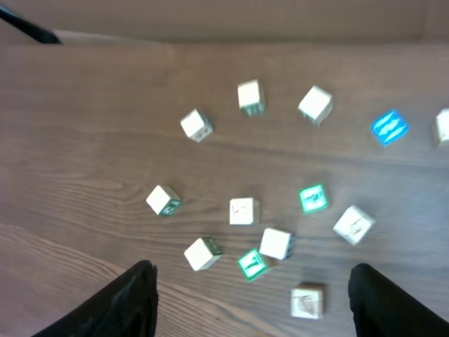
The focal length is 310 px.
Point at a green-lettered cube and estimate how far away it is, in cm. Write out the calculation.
Position in the image: (162, 200)
Edges: (153, 190), (174, 211)
Span in the image = √((174 − 153)² + (211 − 190)²) = 30 px
True span ≈ 4.3 cm
Distance from the camera = focal length × true span ÷ span in the image = 310 × 4.3 ÷ 30 = 44.4 cm
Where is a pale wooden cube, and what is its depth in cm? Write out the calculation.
Position in the image: (195, 123)
Edges: (187, 116), (205, 136)
Span in the image = √((205 − 187)² + (136 − 116)²) = 27 px
True span ≈ 3.8 cm
Distance from the camera = focal length × true span ÷ span in the image = 310 × 3.8 ÷ 27 = 43.6 cm
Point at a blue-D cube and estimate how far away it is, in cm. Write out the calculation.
Position in the image: (390, 126)
Edges: (375, 137), (403, 119)
Span in the image = √((403 − 375)² + (137 − 119)²) = 33 px
True span ≈ 3.5 cm
Distance from the camera = focal length × true span ÷ span in the image = 310 × 3.5 ÷ 33 = 32.9 cm
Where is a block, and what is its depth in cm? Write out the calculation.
Position in the image: (354, 223)
Edges: (343, 237), (363, 212)
Span in the image = √((363 − 343)² + (237 − 212)²) = 32 px
True span ≈ 3.5 cm
Distance from the camera = focal length × true span ÷ span in the image = 310 × 3.5 ÷ 32 = 33.9 cm
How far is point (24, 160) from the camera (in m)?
0.594
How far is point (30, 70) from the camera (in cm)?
65.2
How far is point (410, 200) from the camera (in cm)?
34.3
